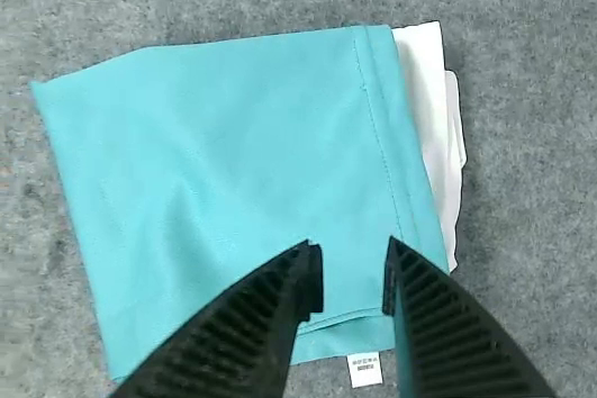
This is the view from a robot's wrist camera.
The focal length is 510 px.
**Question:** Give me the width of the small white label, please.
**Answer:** About 1.4 cm

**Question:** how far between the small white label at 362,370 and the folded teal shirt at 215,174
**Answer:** About 10.7 cm

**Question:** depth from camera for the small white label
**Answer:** About 22.2 cm

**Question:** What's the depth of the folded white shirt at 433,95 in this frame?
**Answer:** About 24.9 cm

